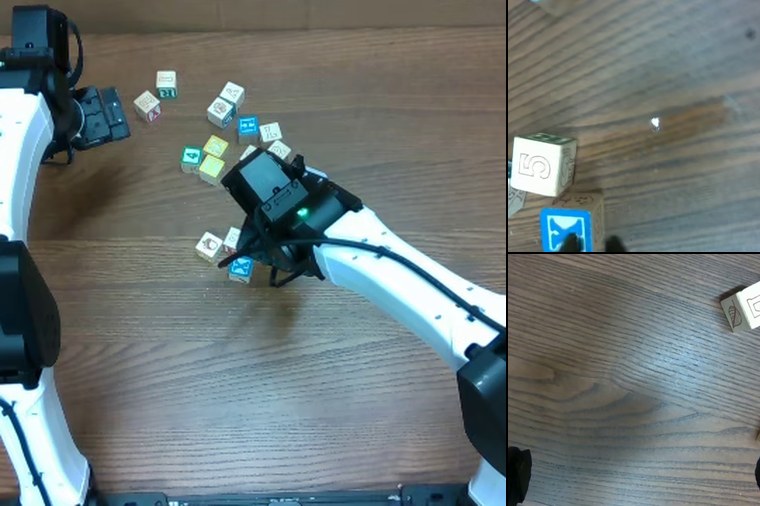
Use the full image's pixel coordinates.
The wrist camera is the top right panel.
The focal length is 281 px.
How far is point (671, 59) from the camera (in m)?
0.161
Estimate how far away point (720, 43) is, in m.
0.153
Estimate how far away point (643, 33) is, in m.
0.162
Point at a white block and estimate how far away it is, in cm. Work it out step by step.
Location: (543, 167)
Edge pixels: (511, 161), (574, 166)
Span in pixels = √((574 - 511)² + (166 - 161)²) = 63 px
True span ≈ 3.8 cm
Depth = focal length × true span / span in pixels = 281 × 3.8 / 63 = 16.9 cm
